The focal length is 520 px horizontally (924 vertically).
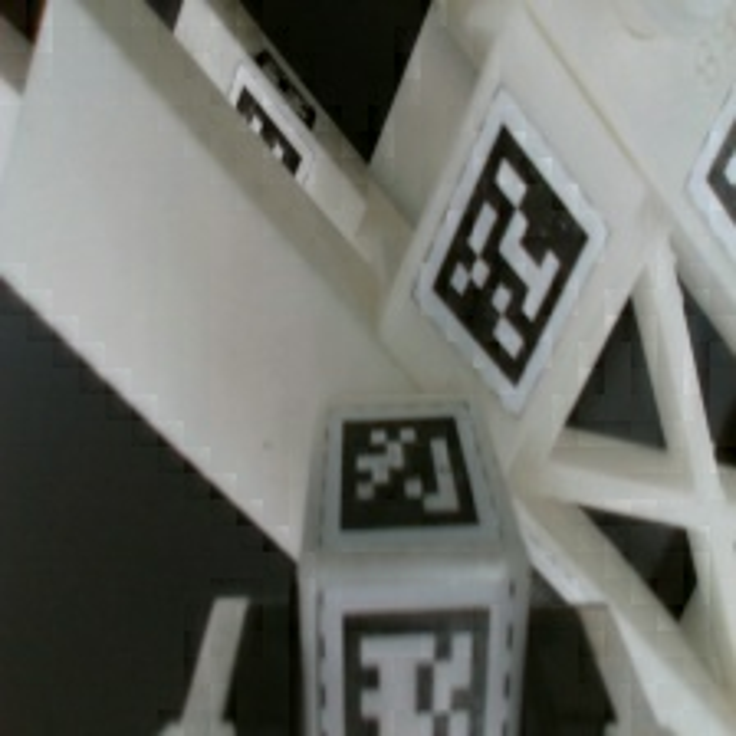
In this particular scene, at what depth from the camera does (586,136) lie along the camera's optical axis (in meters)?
0.093

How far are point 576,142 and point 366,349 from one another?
0.043m

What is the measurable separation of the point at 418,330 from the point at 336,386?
0.017 meters

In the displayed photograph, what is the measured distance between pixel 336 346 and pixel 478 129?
34mm

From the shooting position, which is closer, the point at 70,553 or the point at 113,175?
the point at 113,175

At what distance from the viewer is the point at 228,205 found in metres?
0.096

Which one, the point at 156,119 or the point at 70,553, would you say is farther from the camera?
the point at 70,553

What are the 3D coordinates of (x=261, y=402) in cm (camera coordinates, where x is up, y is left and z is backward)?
(-0.4, 2.2, -10.3)

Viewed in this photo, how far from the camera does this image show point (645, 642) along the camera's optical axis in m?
0.112

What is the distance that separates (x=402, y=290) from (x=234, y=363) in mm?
34

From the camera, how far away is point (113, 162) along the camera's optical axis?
95 mm

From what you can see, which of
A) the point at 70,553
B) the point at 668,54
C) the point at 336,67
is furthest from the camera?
the point at 70,553

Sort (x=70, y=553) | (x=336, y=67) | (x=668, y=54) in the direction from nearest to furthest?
(x=668, y=54)
(x=336, y=67)
(x=70, y=553)

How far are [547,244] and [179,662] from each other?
0.177 metres

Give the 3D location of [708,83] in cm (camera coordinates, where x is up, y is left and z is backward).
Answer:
(2.8, -5.9, -9.2)

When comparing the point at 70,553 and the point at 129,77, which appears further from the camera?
the point at 70,553

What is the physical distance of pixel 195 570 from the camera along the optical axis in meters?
0.203

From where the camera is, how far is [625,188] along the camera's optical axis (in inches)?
3.73

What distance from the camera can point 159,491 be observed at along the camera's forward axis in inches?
7.73

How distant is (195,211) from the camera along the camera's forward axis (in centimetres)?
9.7

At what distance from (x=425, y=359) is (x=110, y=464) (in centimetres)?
14.5

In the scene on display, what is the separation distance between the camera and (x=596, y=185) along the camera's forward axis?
94mm

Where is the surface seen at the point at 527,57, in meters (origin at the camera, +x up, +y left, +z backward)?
(0.030, -0.027, -0.091)
